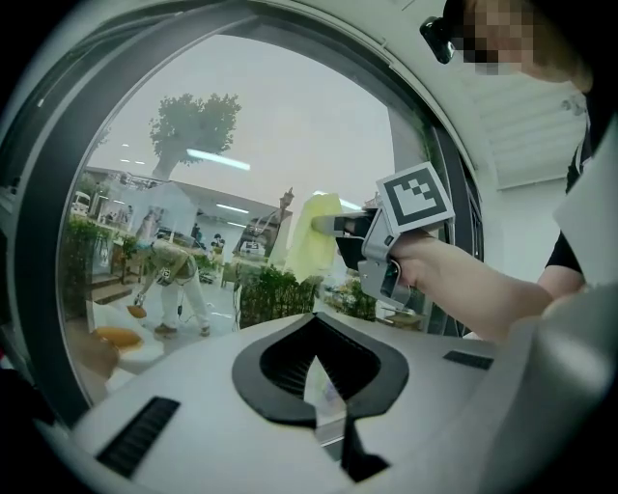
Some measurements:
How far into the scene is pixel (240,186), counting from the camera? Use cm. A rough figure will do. 48 cm
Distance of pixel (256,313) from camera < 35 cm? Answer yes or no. No
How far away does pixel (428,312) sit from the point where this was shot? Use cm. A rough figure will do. 68 cm
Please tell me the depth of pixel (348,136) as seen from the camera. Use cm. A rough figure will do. 66 cm
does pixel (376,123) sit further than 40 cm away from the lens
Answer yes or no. Yes
